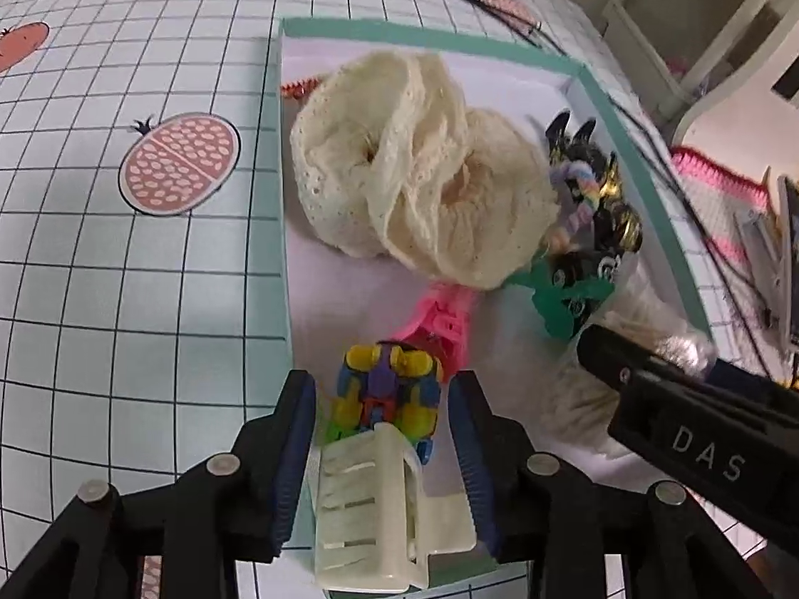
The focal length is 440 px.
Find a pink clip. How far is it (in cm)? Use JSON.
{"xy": [442, 316], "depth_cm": 17.4}
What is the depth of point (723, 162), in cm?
33.5
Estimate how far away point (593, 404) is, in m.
0.16
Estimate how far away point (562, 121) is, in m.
0.26
